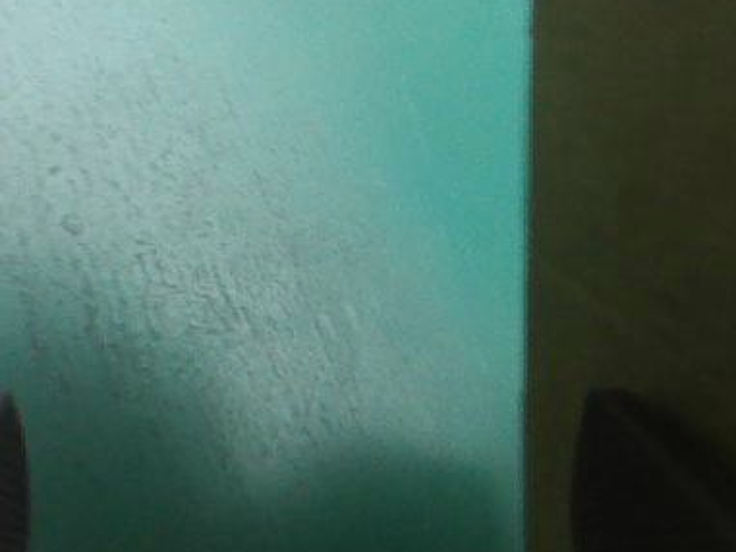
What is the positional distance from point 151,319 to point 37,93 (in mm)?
113

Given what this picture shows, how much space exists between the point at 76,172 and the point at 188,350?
0.092 m

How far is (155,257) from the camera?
42.1 cm

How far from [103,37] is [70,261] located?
0.430 ft

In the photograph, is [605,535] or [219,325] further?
[219,325]

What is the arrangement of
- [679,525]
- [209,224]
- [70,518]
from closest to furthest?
[679,525] → [70,518] → [209,224]

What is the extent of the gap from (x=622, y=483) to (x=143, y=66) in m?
0.406

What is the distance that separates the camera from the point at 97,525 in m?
0.344

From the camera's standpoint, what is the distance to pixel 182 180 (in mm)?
454

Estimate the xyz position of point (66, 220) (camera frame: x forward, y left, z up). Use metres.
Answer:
(0.393, 0.126, 0.023)

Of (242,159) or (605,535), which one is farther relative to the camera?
(242,159)

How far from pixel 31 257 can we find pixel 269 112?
19.1cm

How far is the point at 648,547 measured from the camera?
103 mm

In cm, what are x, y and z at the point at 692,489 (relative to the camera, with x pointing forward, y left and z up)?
(9.5, -3.0, -2.0)

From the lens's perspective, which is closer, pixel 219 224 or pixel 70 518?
pixel 70 518

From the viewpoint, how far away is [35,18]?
0.428 meters

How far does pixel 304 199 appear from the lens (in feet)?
1.683

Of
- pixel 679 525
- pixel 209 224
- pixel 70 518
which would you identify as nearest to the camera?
pixel 679 525

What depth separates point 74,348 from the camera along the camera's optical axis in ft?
1.211

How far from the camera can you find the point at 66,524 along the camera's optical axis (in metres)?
0.336

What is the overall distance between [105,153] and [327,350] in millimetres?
144

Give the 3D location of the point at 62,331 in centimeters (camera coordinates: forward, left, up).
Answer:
(36.9, 11.9, -2.2)

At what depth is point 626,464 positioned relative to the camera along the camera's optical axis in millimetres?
107
